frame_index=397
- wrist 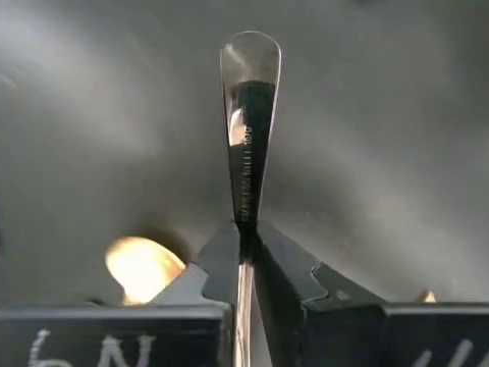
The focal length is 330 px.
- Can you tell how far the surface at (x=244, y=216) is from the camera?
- ~104 mm.
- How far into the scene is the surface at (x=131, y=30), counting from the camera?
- ~158 mm.
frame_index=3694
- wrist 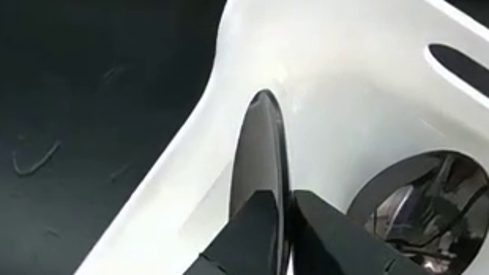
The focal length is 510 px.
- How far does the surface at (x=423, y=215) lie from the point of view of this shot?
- ~149 mm.
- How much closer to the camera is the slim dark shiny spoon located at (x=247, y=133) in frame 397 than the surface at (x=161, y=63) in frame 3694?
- 100 mm.
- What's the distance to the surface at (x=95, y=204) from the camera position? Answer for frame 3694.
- ~200 mm.
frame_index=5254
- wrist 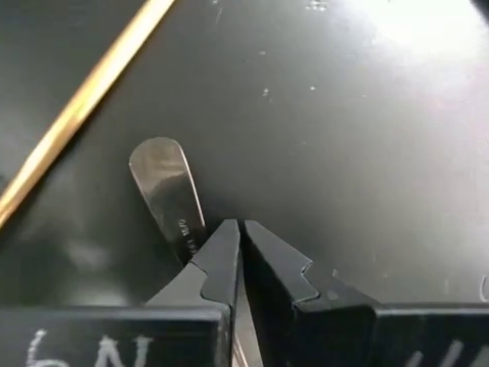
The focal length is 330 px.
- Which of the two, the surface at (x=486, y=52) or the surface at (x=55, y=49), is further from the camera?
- The surface at (x=486, y=52).
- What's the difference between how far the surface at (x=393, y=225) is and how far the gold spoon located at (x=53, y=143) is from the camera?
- ~32 mm.
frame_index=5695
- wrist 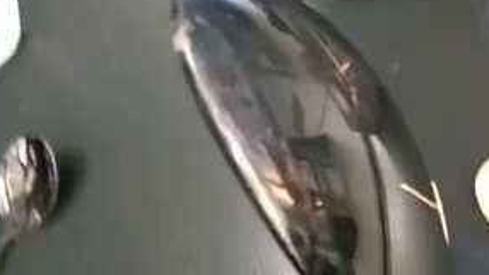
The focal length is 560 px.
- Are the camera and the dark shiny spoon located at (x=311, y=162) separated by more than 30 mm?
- Yep.
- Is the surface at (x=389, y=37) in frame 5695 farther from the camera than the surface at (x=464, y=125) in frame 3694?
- Yep.
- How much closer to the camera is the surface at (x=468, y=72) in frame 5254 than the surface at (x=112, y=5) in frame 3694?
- 66 mm.
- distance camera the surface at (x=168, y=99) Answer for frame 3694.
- ~196 mm.
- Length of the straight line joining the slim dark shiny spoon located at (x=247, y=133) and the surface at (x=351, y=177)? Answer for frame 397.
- ~89 mm.
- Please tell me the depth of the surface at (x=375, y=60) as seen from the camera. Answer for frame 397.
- ~163 mm.
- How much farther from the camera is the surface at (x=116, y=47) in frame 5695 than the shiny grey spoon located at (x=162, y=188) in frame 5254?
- 242 mm.
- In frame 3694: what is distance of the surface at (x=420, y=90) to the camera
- ~156 mm.
